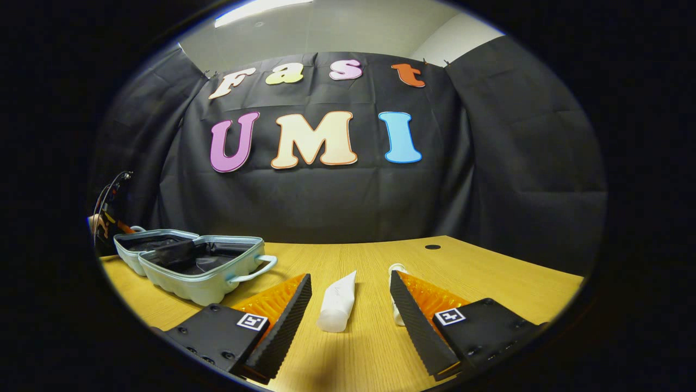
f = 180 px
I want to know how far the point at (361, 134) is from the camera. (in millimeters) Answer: 795 millimeters
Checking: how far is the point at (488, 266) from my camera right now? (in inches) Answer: 12.2 inches
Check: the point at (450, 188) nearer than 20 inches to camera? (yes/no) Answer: no
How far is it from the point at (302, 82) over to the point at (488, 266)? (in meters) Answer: 1.295 meters
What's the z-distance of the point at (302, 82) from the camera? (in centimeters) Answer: 80.4 centimeters
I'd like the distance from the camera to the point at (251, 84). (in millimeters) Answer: 776 millimeters
